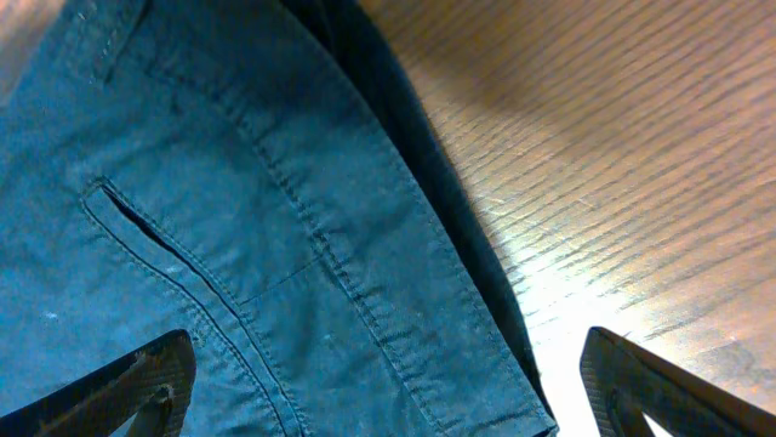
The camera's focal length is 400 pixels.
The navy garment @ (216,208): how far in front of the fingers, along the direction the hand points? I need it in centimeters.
7.8 cm from the fingertips.
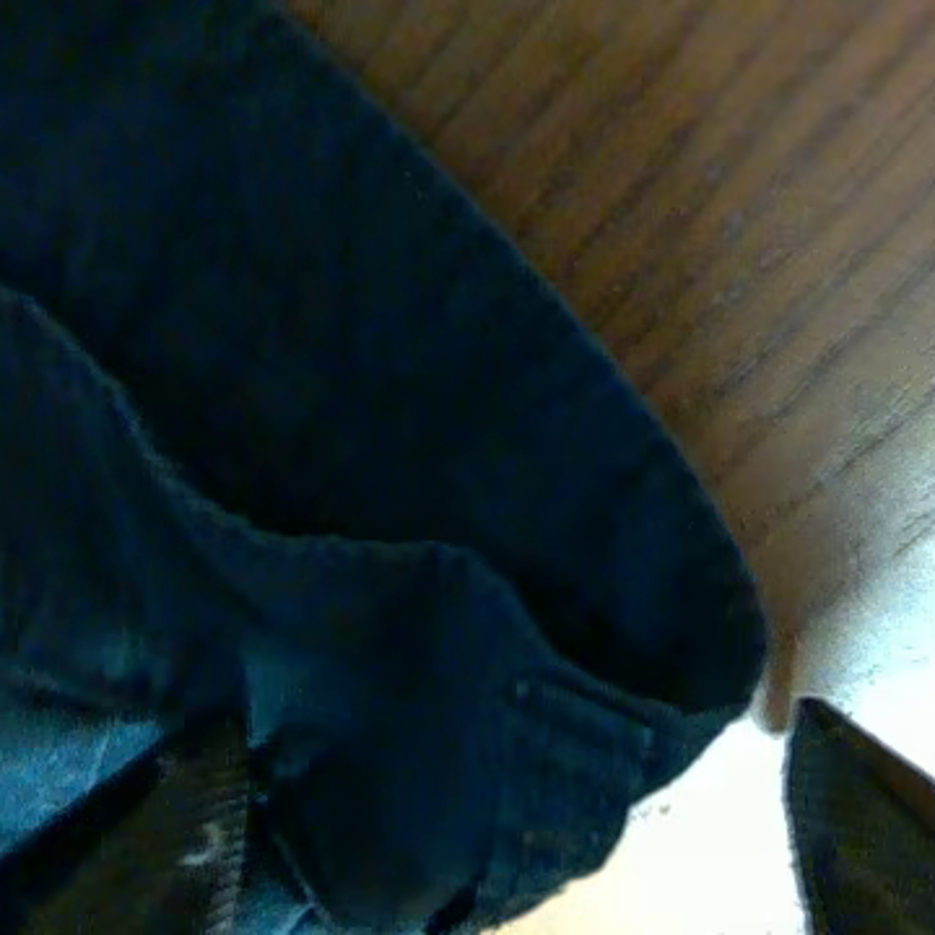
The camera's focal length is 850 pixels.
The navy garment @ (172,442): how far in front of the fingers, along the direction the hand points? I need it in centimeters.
1.3 cm from the fingertips.
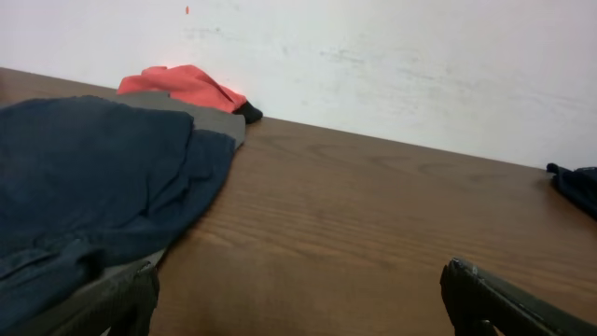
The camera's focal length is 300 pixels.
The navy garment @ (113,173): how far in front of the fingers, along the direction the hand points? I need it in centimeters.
20.5 cm from the fingertips.
